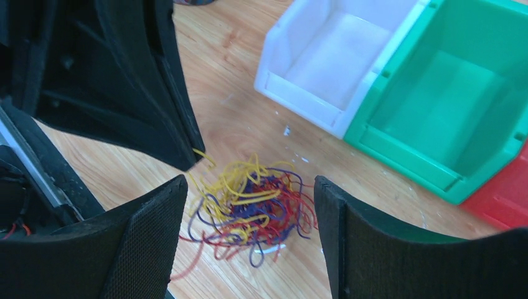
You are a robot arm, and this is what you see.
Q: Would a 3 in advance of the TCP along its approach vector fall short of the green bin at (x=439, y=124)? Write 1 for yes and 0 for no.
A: 1
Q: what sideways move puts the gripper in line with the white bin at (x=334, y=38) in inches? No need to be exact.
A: right 4
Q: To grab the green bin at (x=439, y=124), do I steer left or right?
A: right
